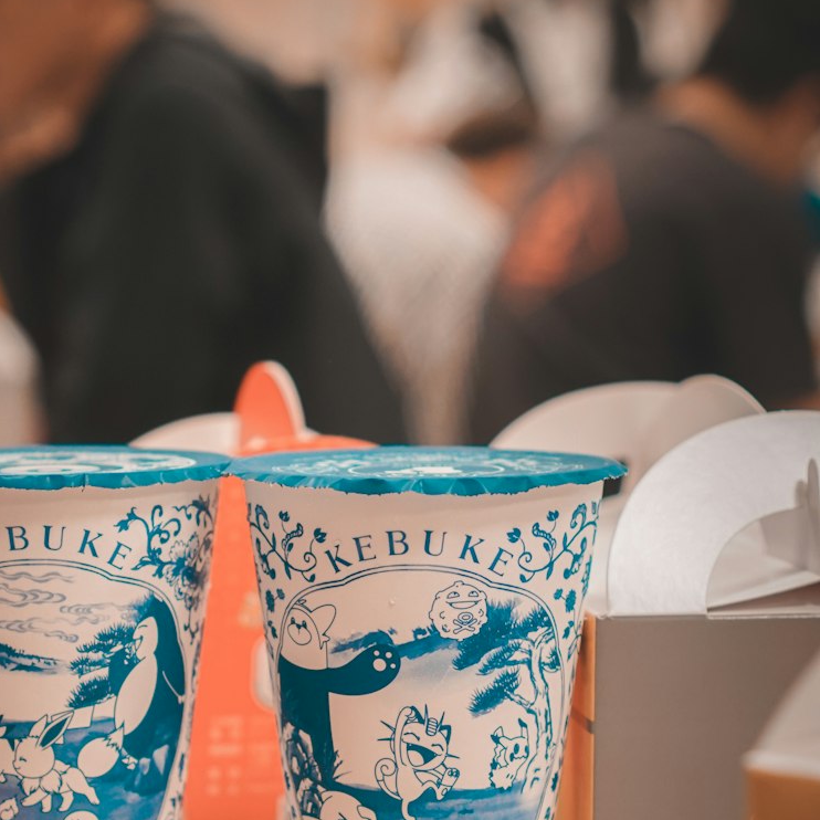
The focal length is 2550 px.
Query: Could you tell me how long the blue plastic lid at 426,468 is in the real world?
Result: 107 mm.
Query: dist the white paper cup at 422,696 to the blue plastic lid at 426,468?
Result: 66 mm.
Query: Tell me the distance from the viewpoint to the white paper cup at 422,696.
Result: 688 mm.
